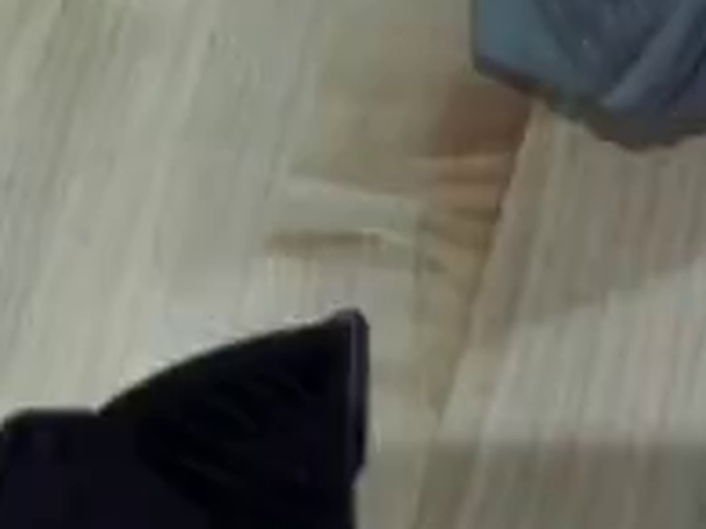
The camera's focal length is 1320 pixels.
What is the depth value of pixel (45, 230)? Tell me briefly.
The distance between the lens and pixel (45, 230) is 11.2 inches.
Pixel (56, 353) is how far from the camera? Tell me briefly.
From where the picture was taken, pixel (56, 353) is about 11.0 inches away.
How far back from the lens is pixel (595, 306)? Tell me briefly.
Pixel (595, 306) appears at a camera distance of 10.8 inches.
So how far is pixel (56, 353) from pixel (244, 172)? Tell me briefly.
The Euclidean distance from pixel (56, 353) to pixel (244, 172) measures 2.2 inches.
